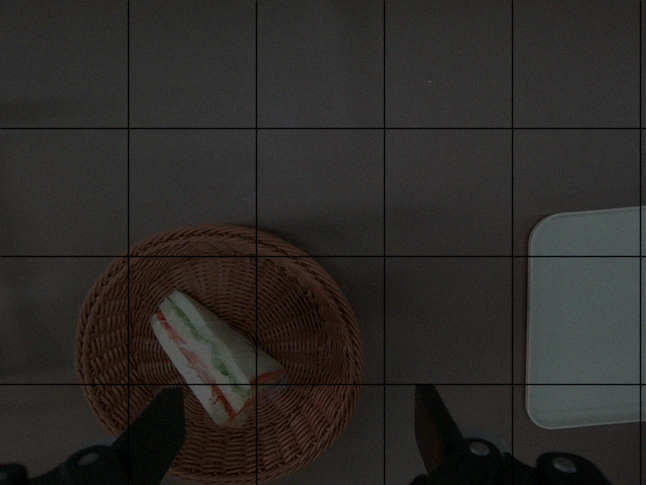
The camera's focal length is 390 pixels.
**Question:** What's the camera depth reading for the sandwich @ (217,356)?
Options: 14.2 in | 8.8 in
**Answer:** 14.2 in

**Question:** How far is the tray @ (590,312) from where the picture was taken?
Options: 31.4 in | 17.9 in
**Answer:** 17.9 in

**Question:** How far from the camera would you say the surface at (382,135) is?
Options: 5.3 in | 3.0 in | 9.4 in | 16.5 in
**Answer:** 16.5 in

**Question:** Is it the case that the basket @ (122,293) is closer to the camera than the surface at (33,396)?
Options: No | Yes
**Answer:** Yes

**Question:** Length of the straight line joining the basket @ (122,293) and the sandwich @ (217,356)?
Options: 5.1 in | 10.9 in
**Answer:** 5.1 in

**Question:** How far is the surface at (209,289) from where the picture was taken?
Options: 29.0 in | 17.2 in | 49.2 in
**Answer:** 17.2 in

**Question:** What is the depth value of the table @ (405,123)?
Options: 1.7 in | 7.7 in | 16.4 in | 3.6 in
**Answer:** 16.4 in

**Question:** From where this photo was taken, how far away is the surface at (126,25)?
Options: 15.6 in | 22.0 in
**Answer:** 15.6 in

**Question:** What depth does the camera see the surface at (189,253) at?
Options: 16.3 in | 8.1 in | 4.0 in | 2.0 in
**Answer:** 16.3 in

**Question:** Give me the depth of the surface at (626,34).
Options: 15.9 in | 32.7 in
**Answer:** 15.9 in

